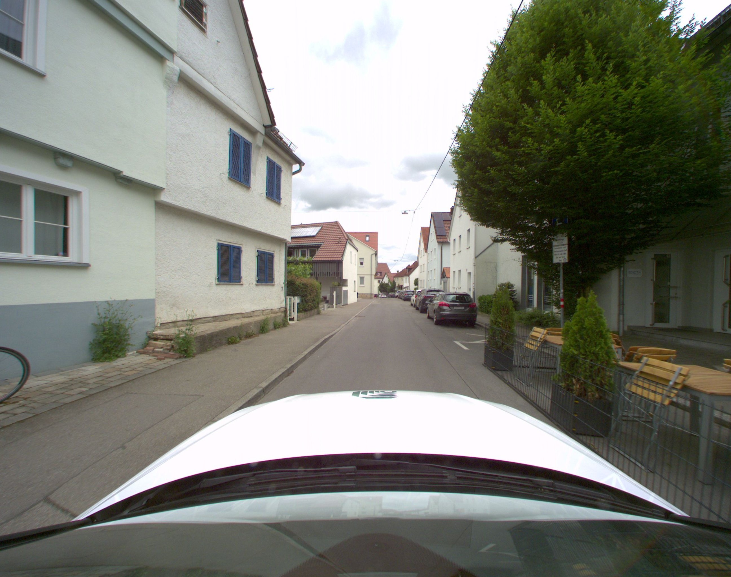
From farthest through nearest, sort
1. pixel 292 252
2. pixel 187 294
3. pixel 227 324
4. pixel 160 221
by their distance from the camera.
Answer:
pixel 292 252 > pixel 227 324 > pixel 187 294 > pixel 160 221

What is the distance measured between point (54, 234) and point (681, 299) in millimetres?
14547

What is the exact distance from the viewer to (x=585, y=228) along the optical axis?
279 inches

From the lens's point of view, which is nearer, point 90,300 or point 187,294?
point 90,300

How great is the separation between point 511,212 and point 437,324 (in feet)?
19.5

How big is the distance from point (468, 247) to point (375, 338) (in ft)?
38.3

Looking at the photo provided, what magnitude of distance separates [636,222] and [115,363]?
442 inches

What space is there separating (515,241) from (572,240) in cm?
152

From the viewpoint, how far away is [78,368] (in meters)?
4.36

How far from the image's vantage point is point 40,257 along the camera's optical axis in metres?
4.14

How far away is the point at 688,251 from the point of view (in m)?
7.74

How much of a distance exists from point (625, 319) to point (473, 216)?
5197 mm

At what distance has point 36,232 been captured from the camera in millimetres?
4100

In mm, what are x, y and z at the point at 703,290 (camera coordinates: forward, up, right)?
(7417, -107, 9023)

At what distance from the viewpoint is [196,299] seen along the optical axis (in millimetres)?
6723

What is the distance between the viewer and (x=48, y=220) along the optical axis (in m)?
4.50

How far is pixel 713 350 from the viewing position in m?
5.79

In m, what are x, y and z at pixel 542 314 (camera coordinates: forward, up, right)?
(10.24, -1.04, 6.44)

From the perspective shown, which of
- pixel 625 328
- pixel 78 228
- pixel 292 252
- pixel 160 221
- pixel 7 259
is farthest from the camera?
pixel 292 252

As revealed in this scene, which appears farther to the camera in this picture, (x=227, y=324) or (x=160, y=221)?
(x=227, y=324)

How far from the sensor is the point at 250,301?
855 cm

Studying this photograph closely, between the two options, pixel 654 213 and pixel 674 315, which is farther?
pixel 674 315

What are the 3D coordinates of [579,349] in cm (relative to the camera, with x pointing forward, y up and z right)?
(295, -66, 225)
